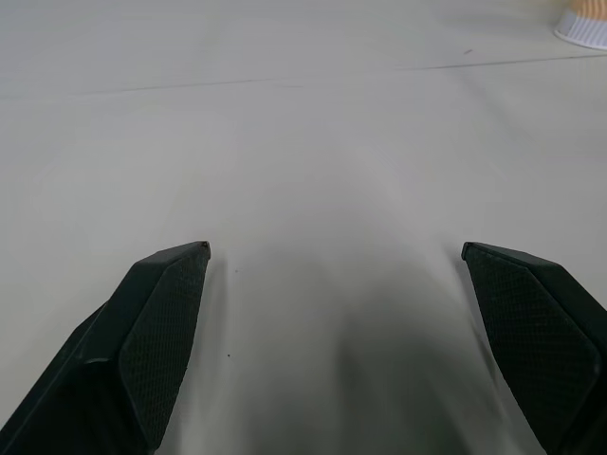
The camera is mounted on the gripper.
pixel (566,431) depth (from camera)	6.1 centimeters
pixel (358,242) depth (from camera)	12.3 centimeters
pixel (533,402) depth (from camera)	6.9 centimeters
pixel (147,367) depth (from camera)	6.4 centimeters
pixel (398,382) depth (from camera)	9.2 centimeters
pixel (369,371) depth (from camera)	9.4 centimeters
